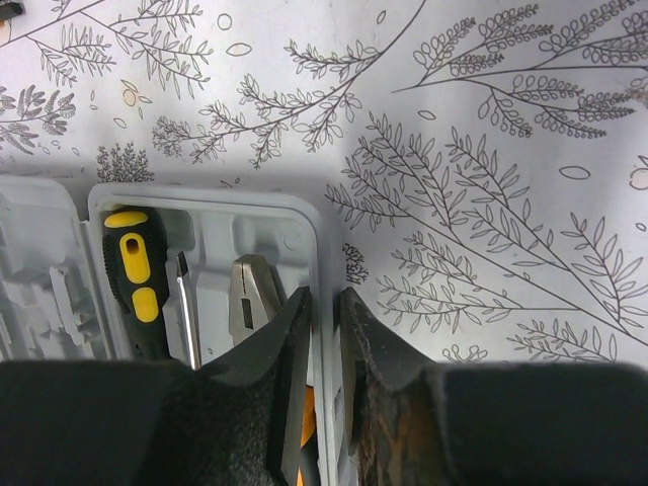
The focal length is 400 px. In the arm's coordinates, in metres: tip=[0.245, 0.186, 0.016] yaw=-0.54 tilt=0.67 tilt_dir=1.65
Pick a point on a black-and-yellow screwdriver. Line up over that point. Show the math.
Black-and-yellow screwdriver: at (134, 230)
Going straight down, the gripper lands at: (325, 297)
Error right in the image ≈ -0.085 m
Error up in the image ≈ 0.018 m
Image right, in the arm's axes = (cos(yaw), sin(yaw)) = (cos(-0.54), sin(-0.54)) = (0.858, -0.514)
Image up, in the arm's axes = (-sin(yaw), cos(yaw)) = (0.514, 0.858)
Move = error right × image right + error up × image up = -0.085 × (0.858, -0.514) + 0.018 × (0.514, 0.858) = (-0.064, 0.059) m
New position = tip + move = (0.245, 0.186) + (-0.064, 0.059) = (0.181, 0.245) m
Distance to move = √((-0.064)² + 0.059²) = 0.087 m
Already lined up (within 0.02 m)? 0.087 ≥ 0.02, so no
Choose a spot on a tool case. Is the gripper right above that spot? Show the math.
Tool case: at (59, 309)
Going straight down, the gripper lands at: (325, 297)
Error right in the image ≈ -0.162 m
Error up in the image ≈ -0.040 m
Image right, in the arm's axes = (cos(yaw), sin(yaw)) = (cos(-0.54), sin(-0.54)) = (0.858, -0.514)
Image up, in the arm's axes = (-sin(yaw), cos(yaw)) = (0.514, 0.858)
Move = error right × image right + error up × image up = -0.162 × (0.858, -0.514) + (-0.040) × (0.514, 0.858) = (-0.160, 0.049) m
New position = tip + move = (0.245, 0.186) + (-0.160, 0.049) = (0.085, 0.235) m
Distance to move = √((-0.160)² + 0.049²) = 0.167 m
Lined up (within 0.02 m)? 0.167 ≥ 0.02, so no
